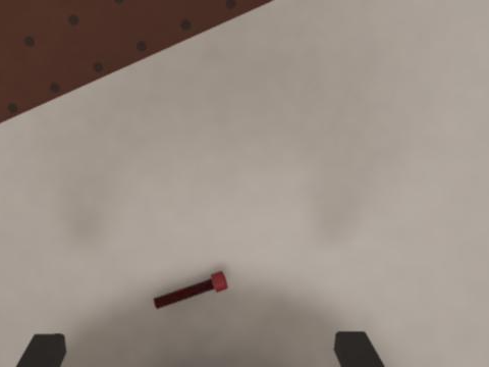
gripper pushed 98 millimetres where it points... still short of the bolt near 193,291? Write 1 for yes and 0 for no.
0

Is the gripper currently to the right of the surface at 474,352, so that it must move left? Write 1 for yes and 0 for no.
0

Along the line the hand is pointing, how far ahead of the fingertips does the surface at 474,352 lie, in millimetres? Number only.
51

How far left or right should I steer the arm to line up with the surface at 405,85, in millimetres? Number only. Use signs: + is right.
78

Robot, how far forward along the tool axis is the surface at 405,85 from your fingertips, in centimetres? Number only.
5.0

